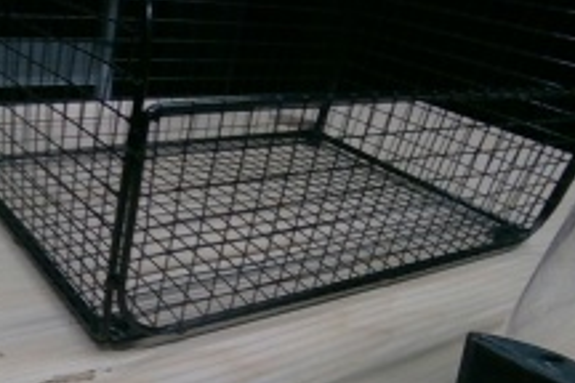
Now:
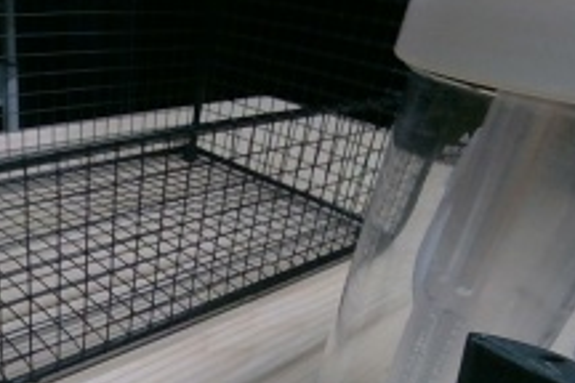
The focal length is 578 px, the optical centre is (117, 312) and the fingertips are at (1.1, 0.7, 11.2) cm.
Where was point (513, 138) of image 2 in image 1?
out of view
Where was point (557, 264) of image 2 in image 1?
out of view
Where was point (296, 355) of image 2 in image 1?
[440, 342]
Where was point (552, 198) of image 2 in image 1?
out of view
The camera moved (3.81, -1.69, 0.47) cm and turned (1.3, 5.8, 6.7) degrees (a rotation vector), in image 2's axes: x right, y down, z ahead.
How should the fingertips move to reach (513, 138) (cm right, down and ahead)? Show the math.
Same point in image 1: out of view, so can't triangulate
Depth by eye ~ 12.5 cm
Right of the camera = (x - centre x) * depth / focal length = (513 - 117) * 12.5 / 578 = 8.6 cm
Down from the camera = (y - centre y) * depth / focal length = (138 - 312) * 12.5 / 578 = -3.8 cm
Offset = (right, down, depth) - fingertips = (8.6, -3.8, 12.5) - (1.1, 0.7, 11.2) = (7.5, -4.5, 1.3) cm
If I closed now, would that point be between the fingertips? no
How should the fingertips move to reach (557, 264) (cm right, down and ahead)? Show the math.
Same point in image 1: out of view, so can't triangulate
Depth by eye ~ 13.1 cm
Right of the camera = (x - centre x) * depth / focal length = (557 - 117) * 13.1 / 578 = 10.0 cm
Down from the camera = (y - centre y) * depth / focal length = (264 - 312) * 13.1 / 578 = -1.1 cm
Offset = (right, down, depth) - fingertips = (10.0, -1.1, 13.1) - (1.1, 0.7, 11.2) = (8.9, -1.8, 1.9) cm
If I closed now, would that point be between the fingertips? no
